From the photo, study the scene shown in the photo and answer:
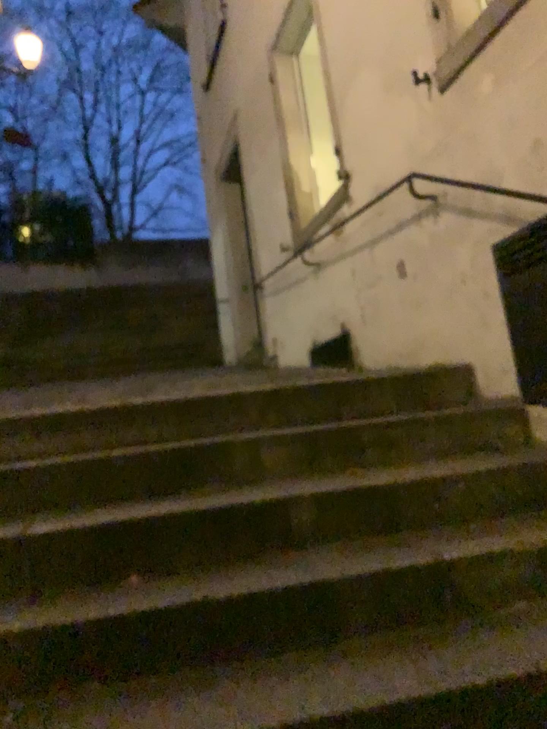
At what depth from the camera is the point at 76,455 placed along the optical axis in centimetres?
212

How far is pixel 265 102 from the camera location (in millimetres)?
4984

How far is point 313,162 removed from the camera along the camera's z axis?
484cm

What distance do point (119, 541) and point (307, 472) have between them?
63 cm

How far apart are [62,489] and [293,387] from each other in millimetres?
980

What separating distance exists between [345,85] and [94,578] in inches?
116

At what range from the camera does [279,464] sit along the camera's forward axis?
6.69ft

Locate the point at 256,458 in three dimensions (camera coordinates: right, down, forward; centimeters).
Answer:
(-5, 34, 207)

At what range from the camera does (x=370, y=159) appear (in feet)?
10.7

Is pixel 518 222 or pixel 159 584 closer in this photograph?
pixel 159 584

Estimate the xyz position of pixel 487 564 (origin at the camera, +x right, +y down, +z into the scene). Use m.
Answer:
(0.54, 0.52, 1.54)

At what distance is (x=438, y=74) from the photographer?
2.58 metres

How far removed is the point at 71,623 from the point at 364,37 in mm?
3047

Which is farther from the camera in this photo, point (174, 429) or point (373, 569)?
point (174, 429)

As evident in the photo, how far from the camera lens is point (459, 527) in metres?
1.79

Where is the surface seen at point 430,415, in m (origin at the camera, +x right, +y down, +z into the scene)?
(0.59, 0.22, 2.30)

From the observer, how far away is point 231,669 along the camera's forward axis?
1.36m

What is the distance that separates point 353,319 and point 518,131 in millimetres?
1713

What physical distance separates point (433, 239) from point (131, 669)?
2.11 metres

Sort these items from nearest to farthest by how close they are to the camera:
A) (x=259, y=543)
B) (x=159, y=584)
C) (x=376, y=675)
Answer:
(x=376, y=675)
(x=159, y=584)
(x=259, y=543)

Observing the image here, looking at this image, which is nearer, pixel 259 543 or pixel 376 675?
pixel 376 675

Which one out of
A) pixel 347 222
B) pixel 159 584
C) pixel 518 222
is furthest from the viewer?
pixel 347 222

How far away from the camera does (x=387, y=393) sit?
8.14ft
